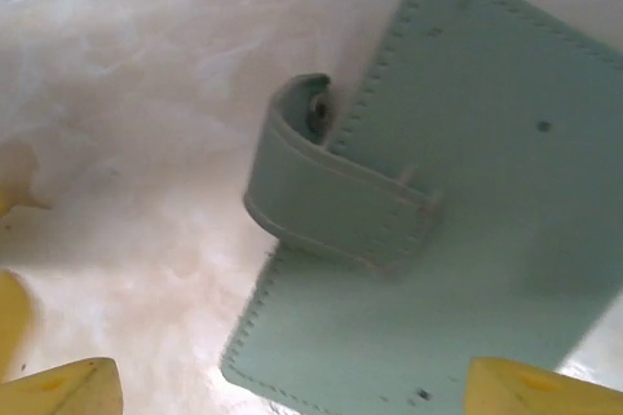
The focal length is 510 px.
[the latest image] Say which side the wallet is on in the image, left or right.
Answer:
right
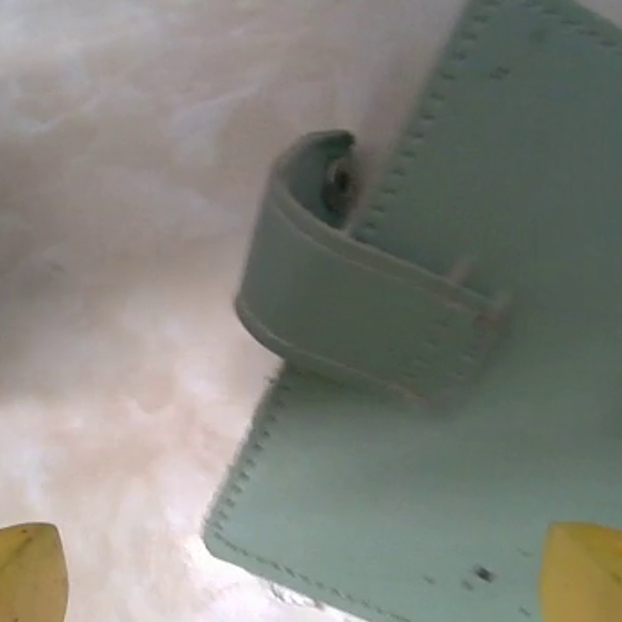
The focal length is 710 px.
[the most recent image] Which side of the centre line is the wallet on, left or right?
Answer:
right
